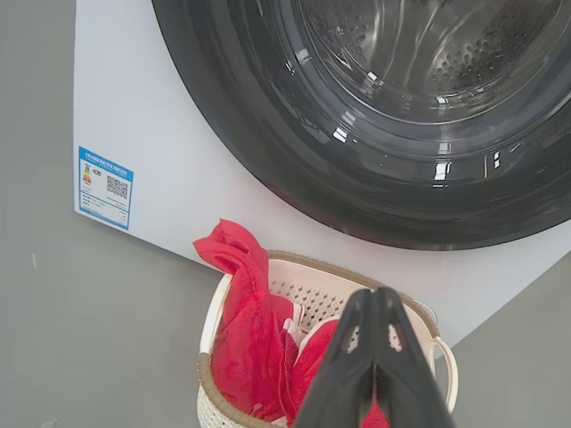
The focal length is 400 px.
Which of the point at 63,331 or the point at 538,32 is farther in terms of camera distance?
the point at 63,331

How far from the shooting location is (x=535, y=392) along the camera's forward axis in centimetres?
72.3

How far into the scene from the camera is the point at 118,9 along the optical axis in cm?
41.8

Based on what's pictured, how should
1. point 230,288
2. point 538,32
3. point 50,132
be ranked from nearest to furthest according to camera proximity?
point 538,32, point 230,288, point 50,132

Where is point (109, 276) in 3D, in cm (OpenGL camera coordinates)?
(-22.9, -8.5, -57.0)

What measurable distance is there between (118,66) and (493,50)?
1.258 ft

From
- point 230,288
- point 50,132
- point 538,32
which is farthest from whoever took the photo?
point 50,132

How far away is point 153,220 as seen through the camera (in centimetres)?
57.4

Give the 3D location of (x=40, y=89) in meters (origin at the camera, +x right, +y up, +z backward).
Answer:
(-0.398, 0.204, -0.762)

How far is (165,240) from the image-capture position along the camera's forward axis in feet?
1.953

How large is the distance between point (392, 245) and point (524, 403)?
54.4 cm

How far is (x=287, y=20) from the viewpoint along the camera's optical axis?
41.2cm

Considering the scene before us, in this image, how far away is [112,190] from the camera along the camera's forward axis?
555mm

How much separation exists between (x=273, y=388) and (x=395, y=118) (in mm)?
354

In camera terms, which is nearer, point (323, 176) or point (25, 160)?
point (323, 176)

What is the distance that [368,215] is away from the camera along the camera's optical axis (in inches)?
18.17

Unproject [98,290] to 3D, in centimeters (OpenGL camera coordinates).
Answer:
(-23.4, -10.0, -55.0)

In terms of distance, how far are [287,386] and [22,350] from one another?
29.0 centimetres

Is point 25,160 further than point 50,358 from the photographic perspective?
Yes

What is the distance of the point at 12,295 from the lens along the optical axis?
0.506 m

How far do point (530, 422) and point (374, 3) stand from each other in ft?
2.564

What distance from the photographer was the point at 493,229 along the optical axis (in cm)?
41.2

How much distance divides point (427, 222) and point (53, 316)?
45.3 centimetres
